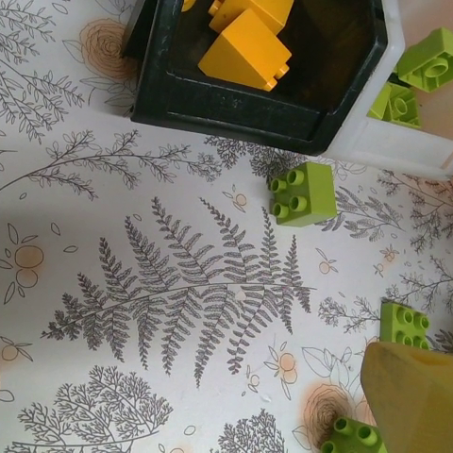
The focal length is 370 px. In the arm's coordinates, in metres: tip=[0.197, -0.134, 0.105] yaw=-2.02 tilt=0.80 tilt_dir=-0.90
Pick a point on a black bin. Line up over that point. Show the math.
Black bin: pixel (244, 108)
Where the gripper would land: (98, 343)
Error right in the image: about 0.063 m
Error up in the image: about 0.117 m
Image right, in the arm's axes = (cos(yaw), sin(yaw)) = (cos(-2.02), sin(-2.02)) = (-0.434, -0.901)
Image up, in the arm's axes = (-sin(yaw), cos(yaw)) = (0.901, -0.434)
Move = error right * image right + error up * image up = 0.063 * (-0.434, -0.901) + 0.117 * (0.901, -0.434) = (0.078, -0.108) m
New position = tip + move = (0.197, -0.134) + (0.078, -0.108) = (0.275, -0.242) m
Distance to move = sqrt(0.078^2 + (-0.108)^2) = 0.133 m
Lined up already (within 0.02 m)? 0.133 >= 0.02, so no
